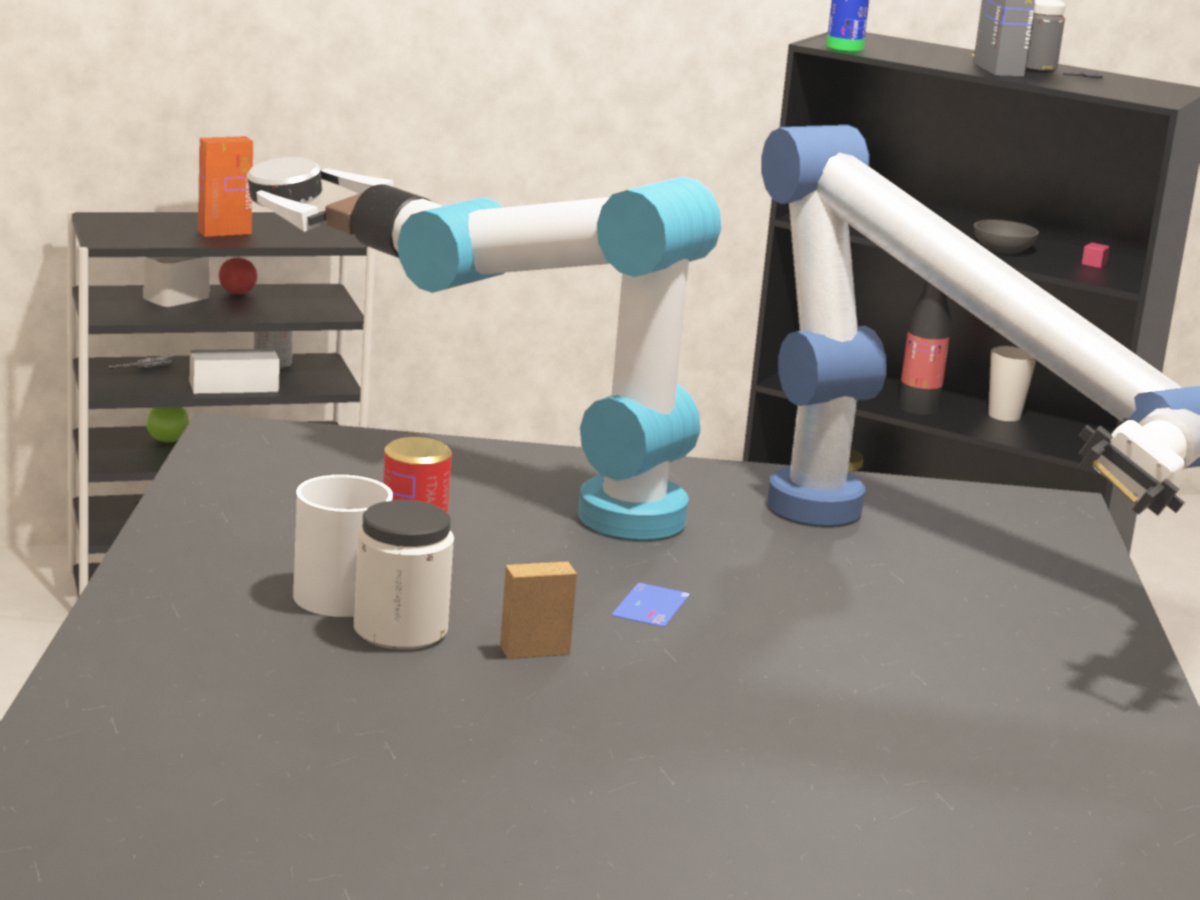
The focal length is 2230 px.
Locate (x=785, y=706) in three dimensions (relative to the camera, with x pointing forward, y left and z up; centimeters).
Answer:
(201.0, -16.7, -23.1)

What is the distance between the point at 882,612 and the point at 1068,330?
336 millimetres

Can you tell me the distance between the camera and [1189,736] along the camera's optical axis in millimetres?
2020

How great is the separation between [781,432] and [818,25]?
4.520 ft

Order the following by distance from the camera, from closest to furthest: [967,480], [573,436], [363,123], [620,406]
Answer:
[620,406] → [967,480] → [363,123] → [573,436]

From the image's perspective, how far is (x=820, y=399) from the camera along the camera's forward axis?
2.38 m

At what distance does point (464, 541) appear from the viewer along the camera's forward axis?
7.560 ft

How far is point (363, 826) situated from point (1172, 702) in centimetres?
79.5

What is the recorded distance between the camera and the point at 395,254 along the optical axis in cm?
244.0

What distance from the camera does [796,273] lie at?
94.51 inches

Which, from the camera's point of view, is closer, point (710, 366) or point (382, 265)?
point (382, 265)

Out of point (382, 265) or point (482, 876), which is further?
point (382, 265)

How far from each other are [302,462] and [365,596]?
0.46 m

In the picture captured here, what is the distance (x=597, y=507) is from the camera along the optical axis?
234.2 cm

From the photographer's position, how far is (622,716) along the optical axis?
196.6cm

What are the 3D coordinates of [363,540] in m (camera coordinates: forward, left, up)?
(2.035, 0.216, -0.083)

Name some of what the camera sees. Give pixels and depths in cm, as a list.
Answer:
- box [538, 609]: 204.6 cm
- jar [403, 574]: 202.2 cm

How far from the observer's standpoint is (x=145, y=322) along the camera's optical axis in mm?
3973
